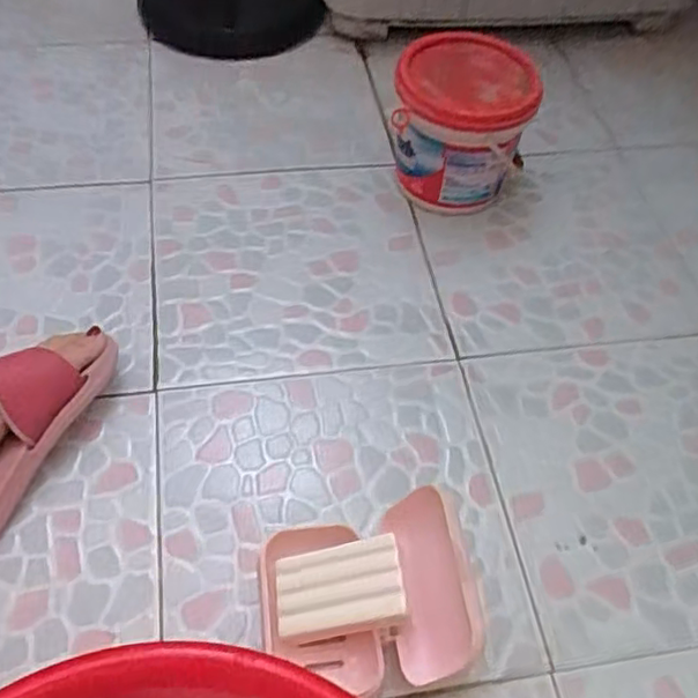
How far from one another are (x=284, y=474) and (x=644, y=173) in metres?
0.594

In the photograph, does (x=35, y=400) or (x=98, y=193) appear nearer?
(x=35, y=400)

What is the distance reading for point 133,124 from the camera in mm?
868

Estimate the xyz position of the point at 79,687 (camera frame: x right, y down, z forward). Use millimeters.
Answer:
(-154, 192, 410)

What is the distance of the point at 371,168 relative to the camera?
2.839 ft

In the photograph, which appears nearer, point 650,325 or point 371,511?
point 371,511

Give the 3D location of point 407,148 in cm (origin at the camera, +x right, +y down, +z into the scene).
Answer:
(6.4, -22.0, 78.9)

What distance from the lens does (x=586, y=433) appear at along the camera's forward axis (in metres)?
0.673

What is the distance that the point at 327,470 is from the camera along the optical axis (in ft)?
2.101

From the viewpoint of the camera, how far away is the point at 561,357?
72.4cm

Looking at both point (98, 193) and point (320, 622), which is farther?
point (98, 193)

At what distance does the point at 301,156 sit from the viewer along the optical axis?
34.16 inches

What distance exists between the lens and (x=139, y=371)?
0.683 metres

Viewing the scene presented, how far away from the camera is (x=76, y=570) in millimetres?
577

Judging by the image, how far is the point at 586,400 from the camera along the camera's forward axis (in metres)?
0.695

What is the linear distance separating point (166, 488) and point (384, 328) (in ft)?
0.867

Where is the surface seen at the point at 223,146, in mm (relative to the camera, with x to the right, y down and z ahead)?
(-150, -243, 862)

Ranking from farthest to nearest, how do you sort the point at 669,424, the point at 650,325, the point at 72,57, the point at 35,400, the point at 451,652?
the point at 72,57 → the point at 650,325 → the point at 669,424 → the point at 35,400 → the point at 451,652

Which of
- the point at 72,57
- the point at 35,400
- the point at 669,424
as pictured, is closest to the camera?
the point at 35,400

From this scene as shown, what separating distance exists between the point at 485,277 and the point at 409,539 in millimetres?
336

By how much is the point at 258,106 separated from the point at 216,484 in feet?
1.680

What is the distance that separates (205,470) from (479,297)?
334 mm

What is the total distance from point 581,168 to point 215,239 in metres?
0.464
